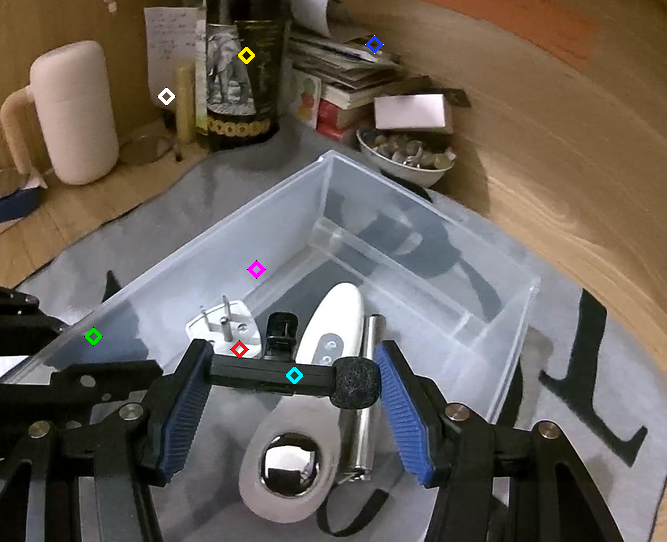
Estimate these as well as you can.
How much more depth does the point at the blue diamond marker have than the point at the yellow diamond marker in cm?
approximately 9.4 centimeters
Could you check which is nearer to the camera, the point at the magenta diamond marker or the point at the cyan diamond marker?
the point at the cyan diamond marker
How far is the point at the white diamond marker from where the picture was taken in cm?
approximately 35.0 centimeters
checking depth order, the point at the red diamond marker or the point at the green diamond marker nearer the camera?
the point at the green diamond marker
